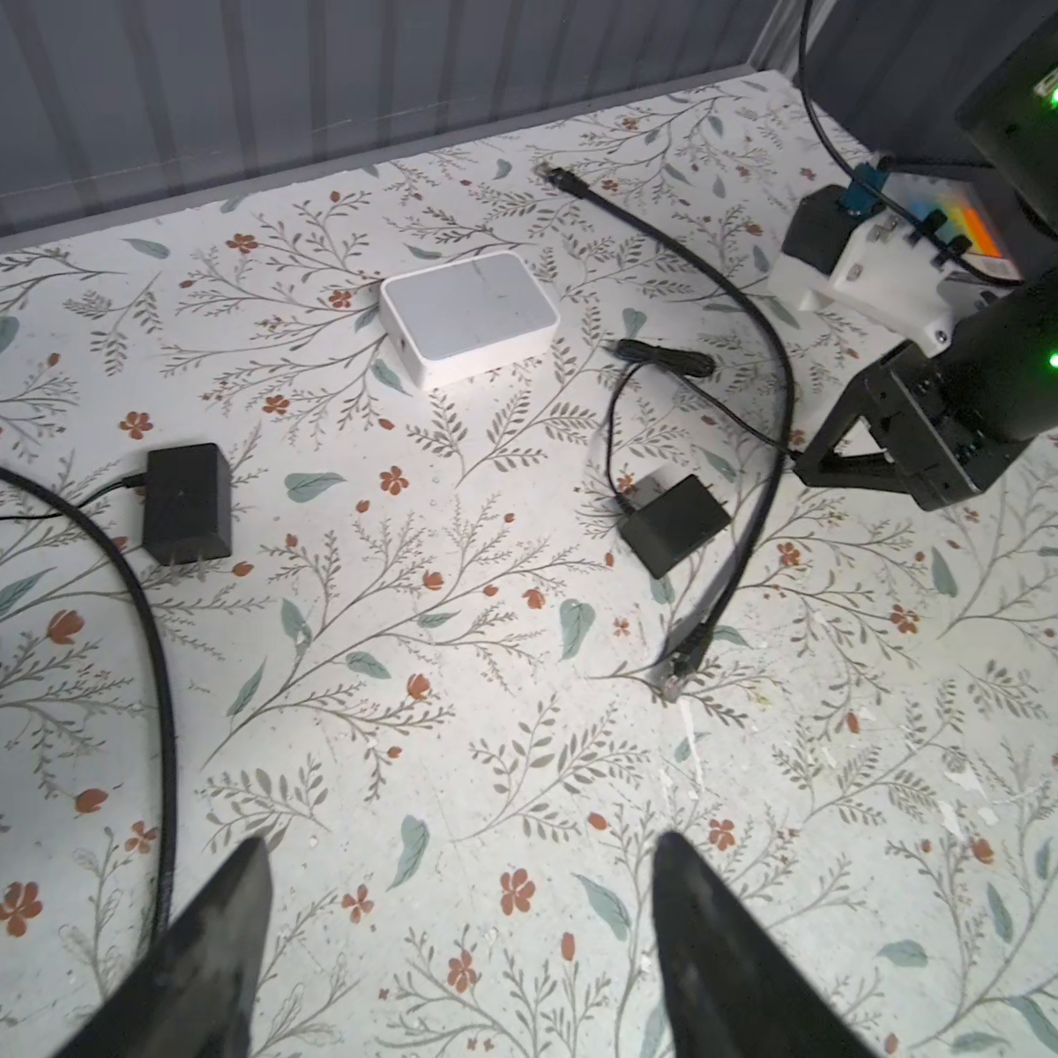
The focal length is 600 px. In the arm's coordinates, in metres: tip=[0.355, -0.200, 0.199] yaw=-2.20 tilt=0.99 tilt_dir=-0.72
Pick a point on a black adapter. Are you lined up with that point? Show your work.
Black adapter: pixel (187, 479)
Spot straight below the gripper: (394, 884)
Error right in the picture: about -0.109 m
Error up in the picture: about 0.162 m
Picture right, in the arm's axes = (cos(yaw), sin(yaw)) = (cos(-2.20), sin(-2.20)) = (-0.589, -0.808)
Picture up, in the arm's axes = (-sin(yaw), cos(yaw)) = (0.808, -0.589)
Move = error right * picture right + error up * picture up = -0.109 * (-0.589, -0.808) + 0.162 * (0.808, -0.589) = (0.195, -0.007) m
Target = tip + move = (0.355, -0.200) + (0.195, -0.007) = (0.550, -0.207) m
Distance to move = sqrt(0.195^2 + (-0.007)^2) = 0.195 m
Lined up (within 0.02 m)? 0.195 >= 0.02, so no
